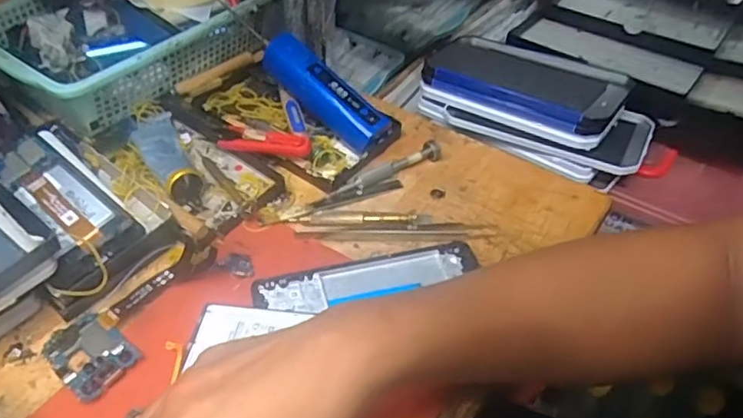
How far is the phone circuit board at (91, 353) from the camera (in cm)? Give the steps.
Opposite edges: (57, 330), (110, 387)
Actual size across the view: about 5.2 cm
Size in pixels = sqrt((110 - 57)^2 + (387 - 330)^2) = 78 px
Focal length: about 590 px
Distance = focal length * actual size / size in pixels = 590 * 5.2 / 78 = 39.3 cm
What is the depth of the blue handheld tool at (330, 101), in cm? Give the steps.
Opposite edges: (267, 44), (382, 140)
Actual size across the view: about 13.6 cm
Size in pixels = sqrt((382 - 267)^2 + (140 - 44)^2) = 150 px
Distance = focal length * actual size / size in pixels = 590 * 13.6 / 150 = 53.5 cm
